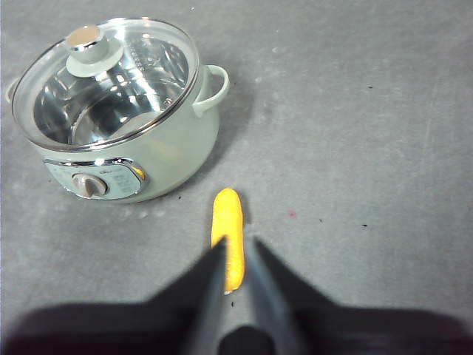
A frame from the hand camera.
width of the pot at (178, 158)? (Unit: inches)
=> ~8.6 inches
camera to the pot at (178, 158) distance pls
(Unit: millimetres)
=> ~412 millimetres
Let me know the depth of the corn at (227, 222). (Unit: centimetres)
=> ~39.6 centimetres
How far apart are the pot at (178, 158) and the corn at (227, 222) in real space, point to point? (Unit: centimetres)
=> ~10.0 centimetres
